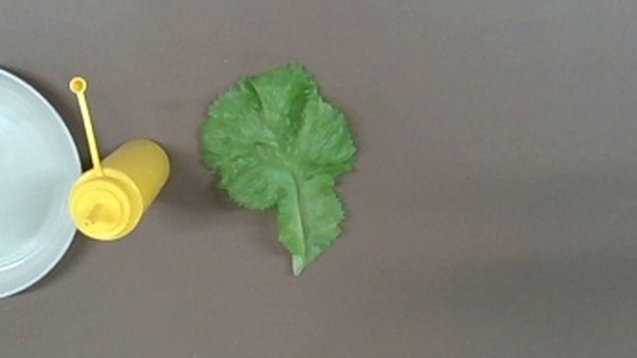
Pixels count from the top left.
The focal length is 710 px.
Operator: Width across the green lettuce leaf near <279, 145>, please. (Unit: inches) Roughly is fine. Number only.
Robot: 6
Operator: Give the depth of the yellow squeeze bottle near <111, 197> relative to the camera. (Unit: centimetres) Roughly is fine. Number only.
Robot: 44
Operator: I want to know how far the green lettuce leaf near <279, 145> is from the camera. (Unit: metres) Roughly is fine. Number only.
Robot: 0.57
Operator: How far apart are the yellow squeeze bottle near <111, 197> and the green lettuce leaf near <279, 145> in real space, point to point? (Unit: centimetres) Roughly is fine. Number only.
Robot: 17
